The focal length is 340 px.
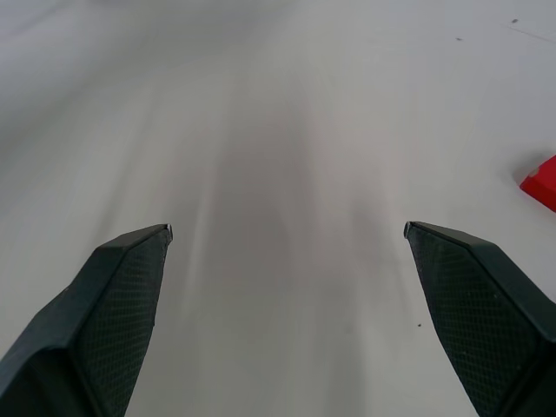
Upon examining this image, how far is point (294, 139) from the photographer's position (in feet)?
0.644

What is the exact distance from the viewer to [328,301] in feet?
0.442

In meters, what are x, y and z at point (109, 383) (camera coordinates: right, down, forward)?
(-0.030, 0.033, 0.063)

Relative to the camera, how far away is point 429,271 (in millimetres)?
90

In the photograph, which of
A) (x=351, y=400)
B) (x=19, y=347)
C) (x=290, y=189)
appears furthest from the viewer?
(x=290, y=189)

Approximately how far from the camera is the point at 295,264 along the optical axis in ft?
0.482

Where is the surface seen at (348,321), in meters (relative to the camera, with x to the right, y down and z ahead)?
(0.029, 0.043, 0.129)

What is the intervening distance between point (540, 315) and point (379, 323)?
0.238 feet

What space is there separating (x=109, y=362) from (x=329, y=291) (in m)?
0.091

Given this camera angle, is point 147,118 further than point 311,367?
Yes

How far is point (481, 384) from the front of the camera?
0.222 feet

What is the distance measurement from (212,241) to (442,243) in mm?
104

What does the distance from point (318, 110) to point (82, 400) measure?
0.620ft

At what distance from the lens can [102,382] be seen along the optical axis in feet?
0.200

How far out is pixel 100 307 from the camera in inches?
2.39

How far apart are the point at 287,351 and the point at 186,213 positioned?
8.5cm

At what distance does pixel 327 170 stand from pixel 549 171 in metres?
0.100

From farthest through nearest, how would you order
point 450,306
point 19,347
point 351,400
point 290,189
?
point 290,189 > point 351,400 > point 450,306 > point 19,347

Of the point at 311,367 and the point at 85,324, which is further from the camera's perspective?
the point at 311,367

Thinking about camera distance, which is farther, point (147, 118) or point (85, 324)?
point (147, 118)

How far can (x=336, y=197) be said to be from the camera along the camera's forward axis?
16.6cm

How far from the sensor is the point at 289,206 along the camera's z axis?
0.544ft

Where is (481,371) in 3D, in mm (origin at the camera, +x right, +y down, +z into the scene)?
(42, 33, 68)
